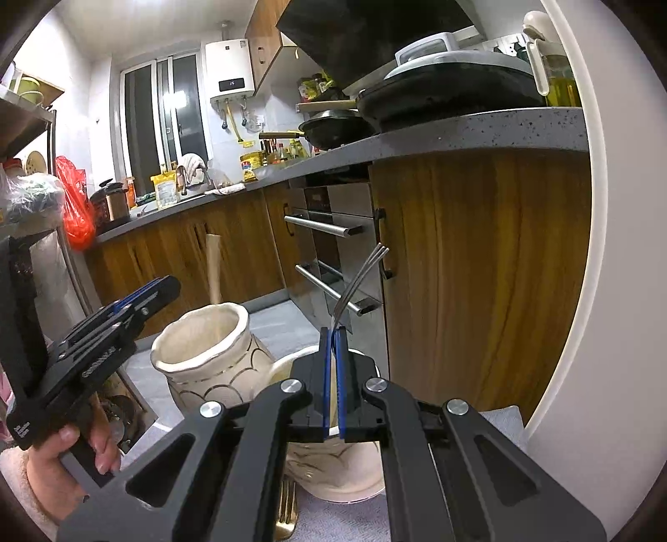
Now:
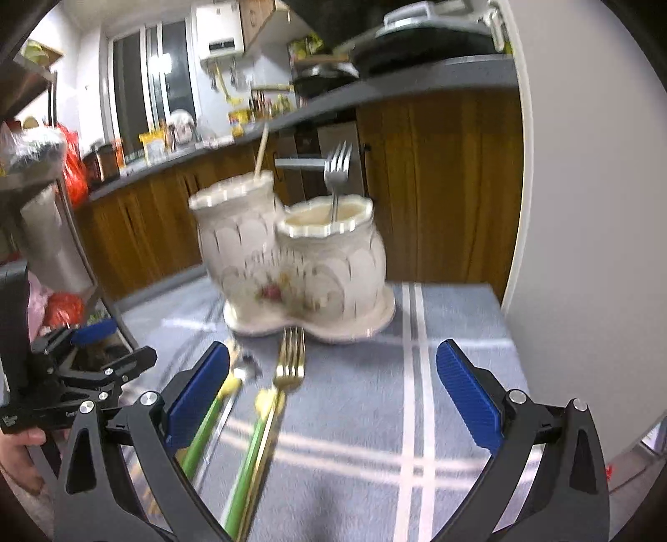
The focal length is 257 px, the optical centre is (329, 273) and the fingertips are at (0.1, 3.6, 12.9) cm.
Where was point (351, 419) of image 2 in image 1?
out of view
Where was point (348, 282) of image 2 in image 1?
[341, 471]
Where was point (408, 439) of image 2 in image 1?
out of view
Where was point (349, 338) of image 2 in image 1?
[343, 502]
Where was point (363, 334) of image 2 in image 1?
[360, 500]
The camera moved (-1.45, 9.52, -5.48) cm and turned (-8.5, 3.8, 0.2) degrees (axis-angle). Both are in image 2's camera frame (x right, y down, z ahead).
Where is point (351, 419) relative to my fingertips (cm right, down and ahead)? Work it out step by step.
Match in image 1: out of view, so can't triangulate
Depth ~ 16.9 cm
Right of the camera ~ 1.6 cm
Down from the camera ~ 10.9 cm
Offset = (right, down, depth) - fingertips = (1.6, 10.9, 16.9) - (0.1, 3.6, 12.9) = (1.5, 7.3, 4.0) cm
Between the fingers? no
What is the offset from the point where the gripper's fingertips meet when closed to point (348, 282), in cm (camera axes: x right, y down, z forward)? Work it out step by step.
Match in image 1: (341, 471)
Lens distortion: too large to triangulate
Depth ~ 19.0 cm
Right of the camera = (x - centre x) * depth / focal length = (348 - 329) * 19.0 / 257 = 1.4 cm
Down from the camera = (y - centre y) * depth / focal length = (282 - 273) * 19.0 / 257 = 0.7 cm
Offset = (right, down, depth) - fingertips = (1.4, 0.7, 19.0) - (0.1, 3.6, 12.9) = (1.3, -2.9, 6.1) cm
Between the fingers? no
